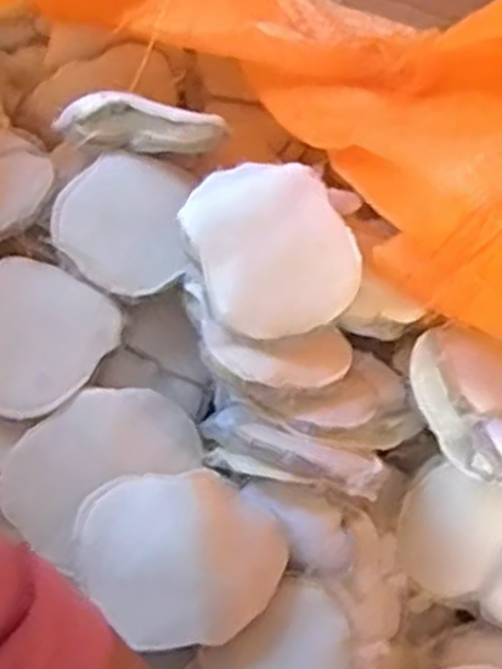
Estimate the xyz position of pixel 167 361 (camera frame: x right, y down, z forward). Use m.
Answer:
(-0.084, 0.028, 0.829)

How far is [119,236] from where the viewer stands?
32.67 inches

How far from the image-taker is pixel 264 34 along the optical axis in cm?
78.5

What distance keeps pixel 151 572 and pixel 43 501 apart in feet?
0.373

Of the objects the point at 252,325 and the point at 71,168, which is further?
the point at 71,168

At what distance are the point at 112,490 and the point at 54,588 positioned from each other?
1.045 ft

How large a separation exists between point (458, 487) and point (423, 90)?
36.7cm

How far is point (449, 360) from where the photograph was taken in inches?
30.36

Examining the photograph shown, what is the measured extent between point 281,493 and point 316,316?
0.162m

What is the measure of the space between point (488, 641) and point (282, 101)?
0.548 metres

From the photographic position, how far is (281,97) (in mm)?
784

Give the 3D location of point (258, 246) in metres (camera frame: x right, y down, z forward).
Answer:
(0.006, -0.079, 0.750)

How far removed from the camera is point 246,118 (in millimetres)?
1072

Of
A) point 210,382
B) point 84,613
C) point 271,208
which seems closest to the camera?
point 84,613

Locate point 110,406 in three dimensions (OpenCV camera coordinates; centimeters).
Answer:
(-12.6, 6.4, 73.1)

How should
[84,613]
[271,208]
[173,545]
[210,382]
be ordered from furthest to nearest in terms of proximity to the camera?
1. [210,382]
2. [271,208]
3. [173,545]
4. [84,613]

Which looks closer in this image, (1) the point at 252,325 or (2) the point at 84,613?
(2) the point at 84,613

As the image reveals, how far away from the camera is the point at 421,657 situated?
0.802 meters

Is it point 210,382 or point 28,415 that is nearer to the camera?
point 28,415

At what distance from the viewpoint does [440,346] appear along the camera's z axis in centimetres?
78.2

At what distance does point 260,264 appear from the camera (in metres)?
0.748

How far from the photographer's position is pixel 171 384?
81.5 cm

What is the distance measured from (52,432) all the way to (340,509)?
261mm
